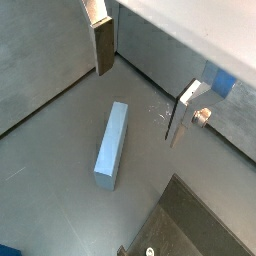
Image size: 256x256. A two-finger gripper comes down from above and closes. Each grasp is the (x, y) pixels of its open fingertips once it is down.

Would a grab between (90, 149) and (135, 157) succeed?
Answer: Yes

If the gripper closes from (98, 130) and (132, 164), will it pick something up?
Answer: Yes

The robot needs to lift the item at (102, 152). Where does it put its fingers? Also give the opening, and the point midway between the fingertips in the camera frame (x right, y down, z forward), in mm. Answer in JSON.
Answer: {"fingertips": [[100, 144], [127, 152]], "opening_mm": 47, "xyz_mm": [-18, 24, 259]}

